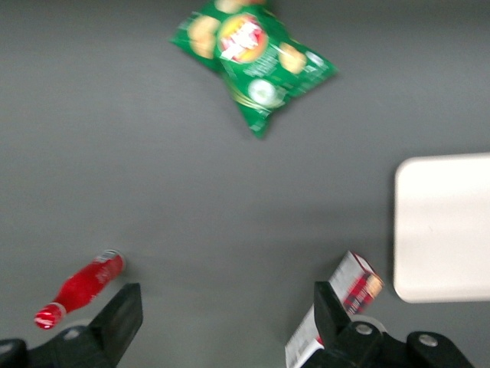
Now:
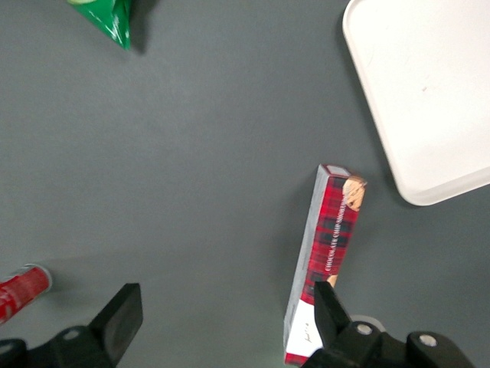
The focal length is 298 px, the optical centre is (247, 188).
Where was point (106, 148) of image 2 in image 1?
[208, 190]
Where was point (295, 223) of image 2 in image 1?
hidden
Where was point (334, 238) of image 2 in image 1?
[353, 310]
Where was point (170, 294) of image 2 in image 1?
[210, 305]
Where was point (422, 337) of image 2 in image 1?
on the gripper
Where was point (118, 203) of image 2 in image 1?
[200, 230]
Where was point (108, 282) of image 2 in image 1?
[166, 282]
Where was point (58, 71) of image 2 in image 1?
[198, 129]
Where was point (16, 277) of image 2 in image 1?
[109, 261]
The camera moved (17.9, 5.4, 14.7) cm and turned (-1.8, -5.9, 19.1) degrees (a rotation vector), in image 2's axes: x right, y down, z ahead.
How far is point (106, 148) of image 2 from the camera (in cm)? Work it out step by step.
Match in image 1: (208, 190)
Lens distortion: small
With the camera's turn undone = (208, 190) rotated by (1.8, 5.9, -19.1) degrees = (240, 188)
Shift in x = 240 - 106 = 134 px
Pixels from centre = 240 - 247 = -7 px
Depth = (focal length * move right - pixels from centre * move ahead) / shift = (298 * 17.9 - (-7) * 14.7) / 134 = (5334.2 - (-102.9)) / 134 = 5437.1 / 134 = 40.6 cm
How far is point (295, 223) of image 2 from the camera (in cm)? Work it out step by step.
Match in image 1: hidden, so can't triangulate
Depth by eye ≈ 41.0 cm
